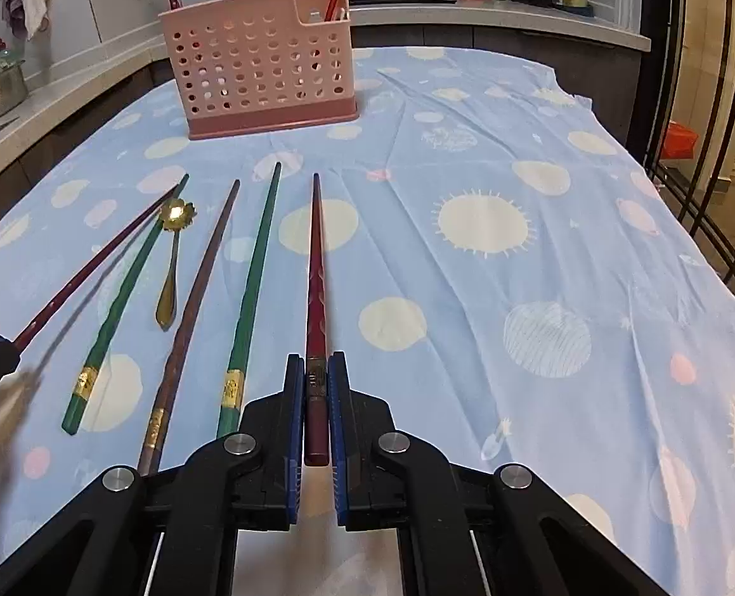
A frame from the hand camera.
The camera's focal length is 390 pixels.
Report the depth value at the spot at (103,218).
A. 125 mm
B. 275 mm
B

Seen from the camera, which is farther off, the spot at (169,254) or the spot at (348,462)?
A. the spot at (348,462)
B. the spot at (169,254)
B

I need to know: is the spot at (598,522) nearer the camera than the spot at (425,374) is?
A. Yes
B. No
A

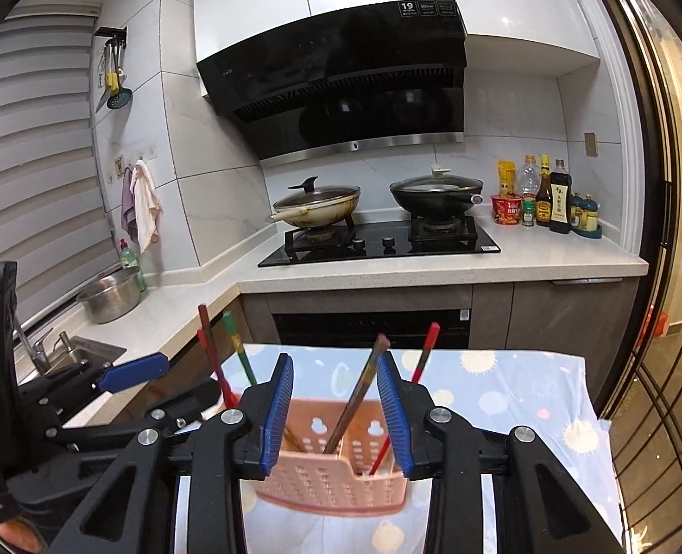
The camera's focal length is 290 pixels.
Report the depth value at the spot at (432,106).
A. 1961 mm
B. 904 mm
B

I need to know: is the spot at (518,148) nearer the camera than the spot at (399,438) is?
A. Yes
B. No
B

